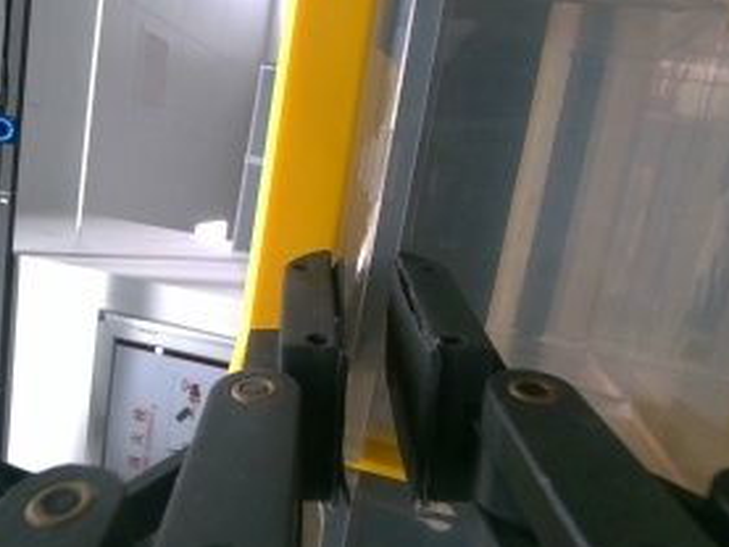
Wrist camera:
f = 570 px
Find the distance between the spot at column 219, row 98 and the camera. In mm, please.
~2734 millimeters
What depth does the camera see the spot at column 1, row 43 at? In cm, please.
~140.2 centimeters
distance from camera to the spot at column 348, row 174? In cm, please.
~9.7 centimeters
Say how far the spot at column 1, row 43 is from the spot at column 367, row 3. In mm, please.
~1716 millimeters
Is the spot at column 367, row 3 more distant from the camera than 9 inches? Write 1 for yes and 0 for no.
0
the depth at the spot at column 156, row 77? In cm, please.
~229.9 centimeters
